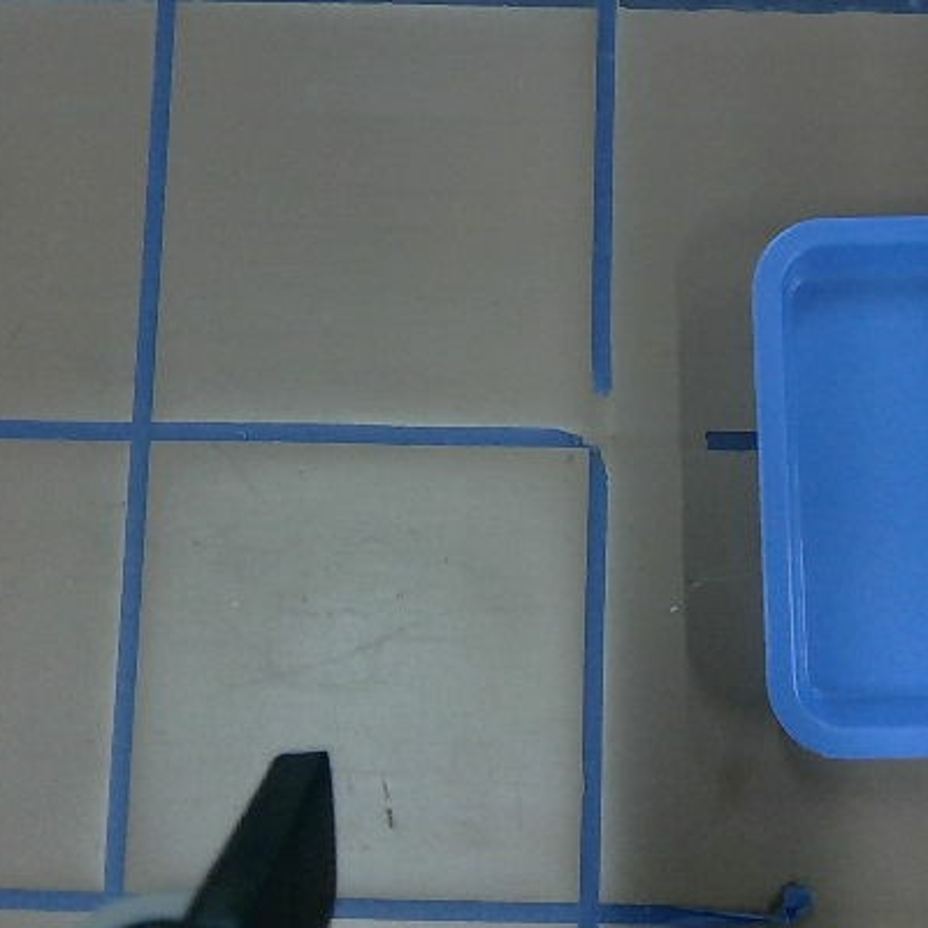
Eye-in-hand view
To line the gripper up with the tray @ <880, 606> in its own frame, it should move 14.0 centimeters right and 10.3 centimeters down.
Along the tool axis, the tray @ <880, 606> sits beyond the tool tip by 38.3 centimeters.
